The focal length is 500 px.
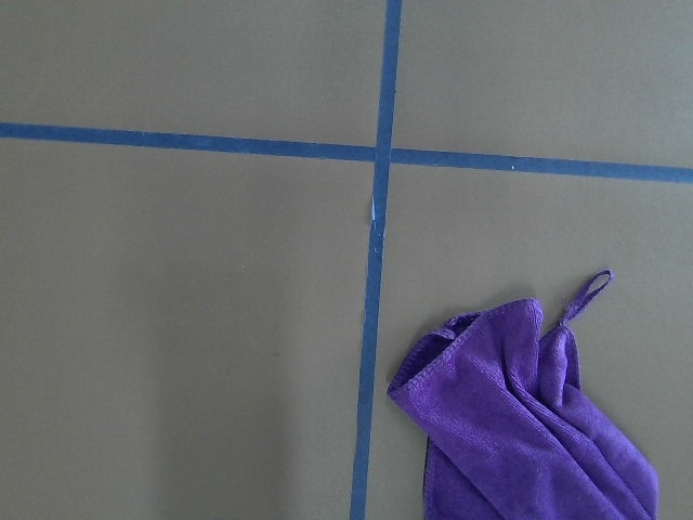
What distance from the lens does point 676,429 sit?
34.0 cm

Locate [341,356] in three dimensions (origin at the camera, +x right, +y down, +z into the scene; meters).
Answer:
(-0.004, 0.066, 0.338)

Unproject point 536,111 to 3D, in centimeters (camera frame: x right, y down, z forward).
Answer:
(12.7, -9.9, 33.6)

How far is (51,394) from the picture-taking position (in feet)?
1.10

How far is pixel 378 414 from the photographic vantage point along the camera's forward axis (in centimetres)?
33.9

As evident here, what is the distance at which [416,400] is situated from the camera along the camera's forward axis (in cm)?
31.1

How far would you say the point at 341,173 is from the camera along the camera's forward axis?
1.102 feet

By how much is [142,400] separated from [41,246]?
0.12 meters

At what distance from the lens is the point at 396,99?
1.102ft

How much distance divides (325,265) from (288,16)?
169 mm

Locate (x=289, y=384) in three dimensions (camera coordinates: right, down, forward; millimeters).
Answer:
(-39, 85, 337)

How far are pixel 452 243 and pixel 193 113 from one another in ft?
0.64

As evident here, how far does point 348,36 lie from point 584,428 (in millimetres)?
296

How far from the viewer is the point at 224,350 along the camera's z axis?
0.34 meters

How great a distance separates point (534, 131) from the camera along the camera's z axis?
1.104ft

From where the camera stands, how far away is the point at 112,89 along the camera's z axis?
1.098 ft

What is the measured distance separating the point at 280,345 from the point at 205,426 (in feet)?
0.24

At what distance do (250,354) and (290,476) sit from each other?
0.09m
